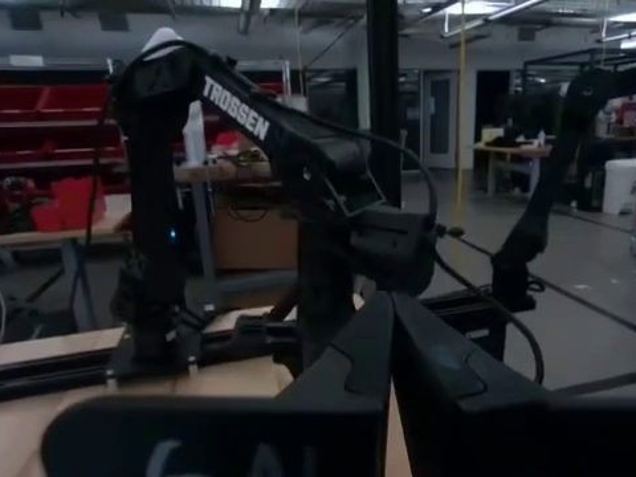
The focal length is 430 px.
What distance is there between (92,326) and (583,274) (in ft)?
10.245

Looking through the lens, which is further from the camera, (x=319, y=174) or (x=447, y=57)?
(x=447, y=57)

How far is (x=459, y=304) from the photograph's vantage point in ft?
2.463

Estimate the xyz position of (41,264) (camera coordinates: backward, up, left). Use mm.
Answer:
(-3692, -211, 2238)

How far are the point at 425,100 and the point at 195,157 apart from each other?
336.2cm

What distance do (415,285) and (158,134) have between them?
35.3cm

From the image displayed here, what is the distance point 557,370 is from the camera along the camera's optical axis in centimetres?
185.2

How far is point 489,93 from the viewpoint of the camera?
15.778 ft

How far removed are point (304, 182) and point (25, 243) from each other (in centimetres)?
191.3

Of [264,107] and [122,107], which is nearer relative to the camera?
[264,107]

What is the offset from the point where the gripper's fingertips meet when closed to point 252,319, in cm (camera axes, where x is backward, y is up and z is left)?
(-34.2, -6.4, 8.7)

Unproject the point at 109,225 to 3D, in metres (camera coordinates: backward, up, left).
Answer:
(-1.976, 0.055, 0.913)

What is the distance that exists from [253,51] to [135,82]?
4.726 metres

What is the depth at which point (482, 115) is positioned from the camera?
4.840 m

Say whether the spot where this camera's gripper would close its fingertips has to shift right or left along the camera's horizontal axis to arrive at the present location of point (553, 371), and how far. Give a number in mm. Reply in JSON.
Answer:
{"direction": "right", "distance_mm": 1048}

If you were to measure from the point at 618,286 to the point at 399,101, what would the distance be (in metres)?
2.818

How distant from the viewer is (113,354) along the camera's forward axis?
0.655 metres

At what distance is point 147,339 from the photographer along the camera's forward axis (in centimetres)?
62.3

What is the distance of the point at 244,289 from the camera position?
2259 millimetres

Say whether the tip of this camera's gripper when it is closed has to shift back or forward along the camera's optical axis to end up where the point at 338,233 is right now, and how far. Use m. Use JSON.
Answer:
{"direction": "forward", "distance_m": 0.286}

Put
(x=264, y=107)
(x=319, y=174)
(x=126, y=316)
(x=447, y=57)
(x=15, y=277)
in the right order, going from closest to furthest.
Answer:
(x=319, y=174) < (x=264, y=107) < (x=126, y=316) < (x=15, y=277) < (x=447, y=57)

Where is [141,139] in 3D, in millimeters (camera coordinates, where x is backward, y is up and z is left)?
(-522, 115, 205)

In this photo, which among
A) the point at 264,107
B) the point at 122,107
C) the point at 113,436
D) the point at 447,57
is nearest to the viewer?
the point at 113,436

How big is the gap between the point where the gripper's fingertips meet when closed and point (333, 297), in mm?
299

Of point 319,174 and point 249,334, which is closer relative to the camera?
point 319,174

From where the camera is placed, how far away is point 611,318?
2.279 meters

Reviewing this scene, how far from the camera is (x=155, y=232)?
1.881 feet
